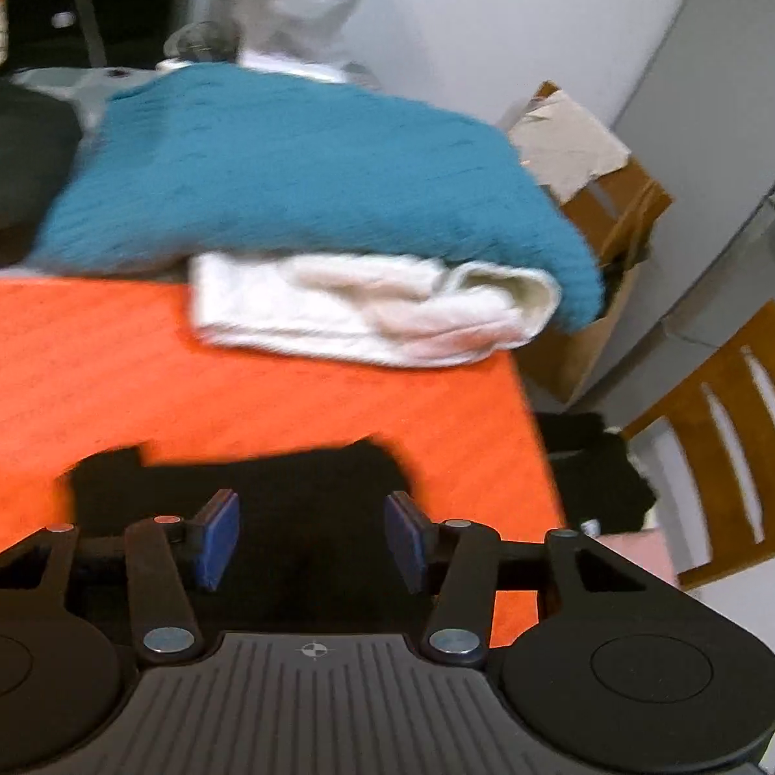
In image terms, the vertical direction the cardboard box located at (599, 190) must move to reach the folded white towel located at (373, 307) is down.
In terms of distance from the viewer, the cardboard box located at (599, 190) is, compared with the teal knitted sweater located at (295, 171), farther.
For the cardboard box located at (599, 190) to be centred across the width of the image, it must move to the left.
The cardboard box located at (599, 190) is placed, relative to the teal knitted sweater located at (295, 171), to the right in this shot.
For the folded white towel located at (373, 307) to get to the cardboard box located at (599, 190), it must be dragged across the image to the right.
